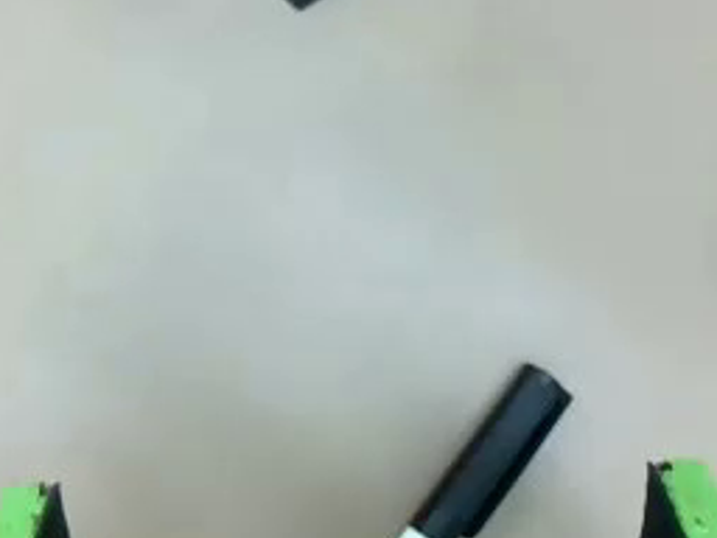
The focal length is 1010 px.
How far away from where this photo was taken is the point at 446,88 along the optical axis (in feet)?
0.855

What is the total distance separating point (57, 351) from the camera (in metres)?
0.238

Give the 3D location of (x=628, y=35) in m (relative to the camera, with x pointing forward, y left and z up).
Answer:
(0.271, -0.075, 0.064)

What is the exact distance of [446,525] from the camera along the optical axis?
24.3 centimetres

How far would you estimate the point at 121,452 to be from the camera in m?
0.239

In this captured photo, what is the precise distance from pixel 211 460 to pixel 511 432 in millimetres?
73

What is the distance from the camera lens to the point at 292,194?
0.251m

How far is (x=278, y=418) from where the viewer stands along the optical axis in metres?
0.247

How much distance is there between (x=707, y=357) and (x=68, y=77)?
0.604 feet

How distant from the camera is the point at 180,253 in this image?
245 millimetres

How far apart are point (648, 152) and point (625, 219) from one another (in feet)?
0.066

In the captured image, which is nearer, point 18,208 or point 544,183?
point 18,208

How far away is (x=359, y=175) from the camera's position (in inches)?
10.03

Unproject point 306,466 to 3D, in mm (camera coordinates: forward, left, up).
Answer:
(247, 12, -48)

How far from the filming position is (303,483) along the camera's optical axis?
0.247 meters

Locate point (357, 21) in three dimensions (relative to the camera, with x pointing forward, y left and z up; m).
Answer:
(0.258, 0.000, 0.064)

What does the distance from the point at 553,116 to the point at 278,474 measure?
0.117 metres

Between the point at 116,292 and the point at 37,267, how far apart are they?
0.067 feet

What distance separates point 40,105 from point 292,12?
68mm
